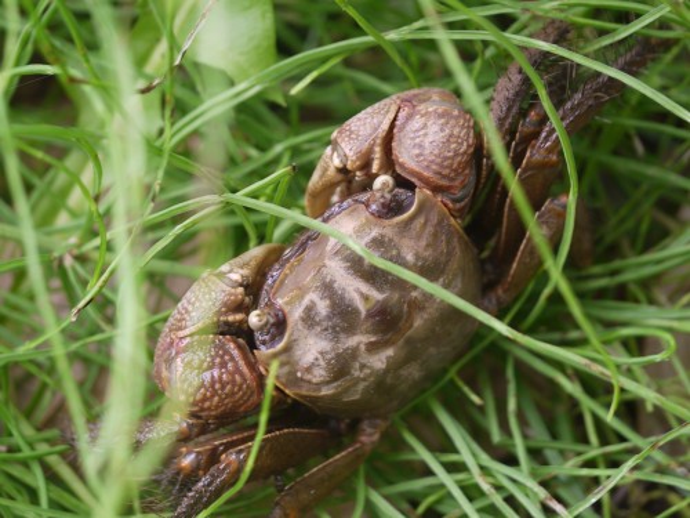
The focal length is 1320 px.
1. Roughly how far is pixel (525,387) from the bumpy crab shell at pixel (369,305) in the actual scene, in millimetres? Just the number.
40
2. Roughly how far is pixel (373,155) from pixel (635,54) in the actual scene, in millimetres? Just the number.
39
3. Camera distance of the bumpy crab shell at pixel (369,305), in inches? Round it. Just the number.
7
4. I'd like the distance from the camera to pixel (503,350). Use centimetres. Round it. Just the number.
20
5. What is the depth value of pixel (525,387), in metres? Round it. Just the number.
0.20
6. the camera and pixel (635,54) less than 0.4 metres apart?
Yes.
